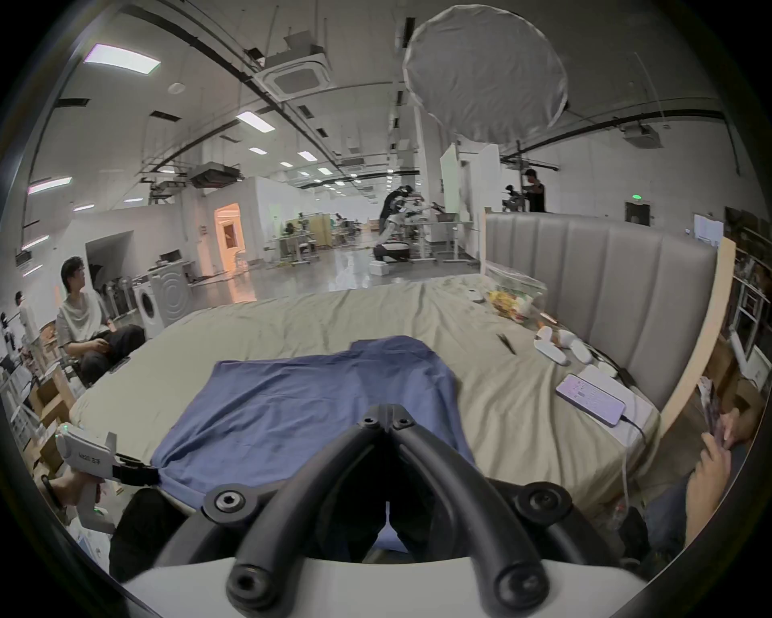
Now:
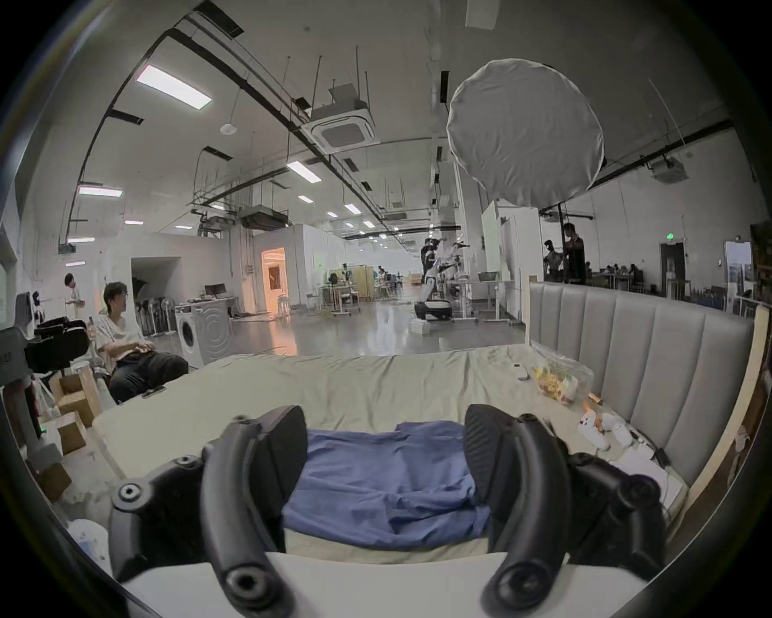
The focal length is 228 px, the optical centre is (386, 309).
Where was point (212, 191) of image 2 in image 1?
[161, 156]
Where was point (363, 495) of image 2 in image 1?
[318, 414]
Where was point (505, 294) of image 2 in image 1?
[464, 235]
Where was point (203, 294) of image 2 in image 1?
[159, 261]
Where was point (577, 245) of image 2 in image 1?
[538, 190]
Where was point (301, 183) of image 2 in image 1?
[253, 134]
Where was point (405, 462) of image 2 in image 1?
[360, 378]
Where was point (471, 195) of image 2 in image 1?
[432, 140]
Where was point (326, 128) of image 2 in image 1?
[279, 76]
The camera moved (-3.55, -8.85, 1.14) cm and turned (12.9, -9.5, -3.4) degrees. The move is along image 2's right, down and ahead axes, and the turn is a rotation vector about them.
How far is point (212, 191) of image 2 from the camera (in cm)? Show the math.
Same point in image 1: (161, 156)
Lens distortion: too large to triangulate
Estimated depth ≈ 558.6 cm
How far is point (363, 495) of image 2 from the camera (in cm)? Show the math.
Same point in image 1: (318, 414)
Lens distortion: too large to triangulate
Estimated depth ≈ 36.7 cm
